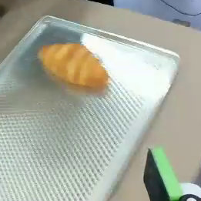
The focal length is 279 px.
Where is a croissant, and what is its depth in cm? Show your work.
Location: (73, 63)
Edge pixels: (66, 83), (82, 46)
Size in the image = √((82 − 66)² + (83 − 46)²) = 40 px
Real size ≈ 6.9 cm
Distance = focal length × real size ÷ size in the image = 279 × 6.9 ÷ 40 = 48.1 cm
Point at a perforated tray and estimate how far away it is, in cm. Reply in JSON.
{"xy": [45, 148], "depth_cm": 42.8}
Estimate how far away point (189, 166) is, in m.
0.358
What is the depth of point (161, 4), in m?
1.789
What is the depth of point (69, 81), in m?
0.467
